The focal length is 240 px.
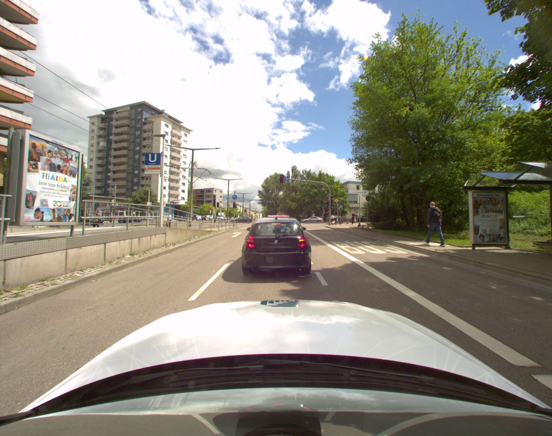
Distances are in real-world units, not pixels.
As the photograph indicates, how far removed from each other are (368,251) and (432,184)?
979 cm

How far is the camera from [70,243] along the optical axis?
18.5ft

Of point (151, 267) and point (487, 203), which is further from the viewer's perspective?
point (487, 203)

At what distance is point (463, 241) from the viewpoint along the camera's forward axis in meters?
11.3

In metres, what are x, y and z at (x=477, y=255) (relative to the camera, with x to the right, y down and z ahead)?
(6.35, 1.15, 7.46)

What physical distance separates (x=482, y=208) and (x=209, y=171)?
89.0 ft

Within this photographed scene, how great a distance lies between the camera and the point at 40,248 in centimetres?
491

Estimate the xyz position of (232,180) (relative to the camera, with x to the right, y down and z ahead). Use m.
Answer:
(-9.78, -8.51, 53.22)

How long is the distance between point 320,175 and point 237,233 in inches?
1743

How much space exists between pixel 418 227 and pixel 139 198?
62.4 meters

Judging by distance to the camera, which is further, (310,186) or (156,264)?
(310,186)

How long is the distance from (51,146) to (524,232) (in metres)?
19.0

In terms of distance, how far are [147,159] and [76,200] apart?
4.93 m

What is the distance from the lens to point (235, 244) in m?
11.7

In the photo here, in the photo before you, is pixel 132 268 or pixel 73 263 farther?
pixel 132 268

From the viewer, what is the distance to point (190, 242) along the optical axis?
1167 cm

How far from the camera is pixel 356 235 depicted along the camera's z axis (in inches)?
638

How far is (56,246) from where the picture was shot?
5.20 m

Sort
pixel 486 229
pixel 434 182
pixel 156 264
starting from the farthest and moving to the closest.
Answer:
pixel 434 182, pixel 486 229, pixel 156 264

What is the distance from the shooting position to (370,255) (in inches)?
328

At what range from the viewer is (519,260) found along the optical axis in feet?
21.8

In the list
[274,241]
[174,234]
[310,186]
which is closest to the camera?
[274,241]

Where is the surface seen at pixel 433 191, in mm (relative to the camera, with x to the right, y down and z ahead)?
(9754, -1639, 14612)
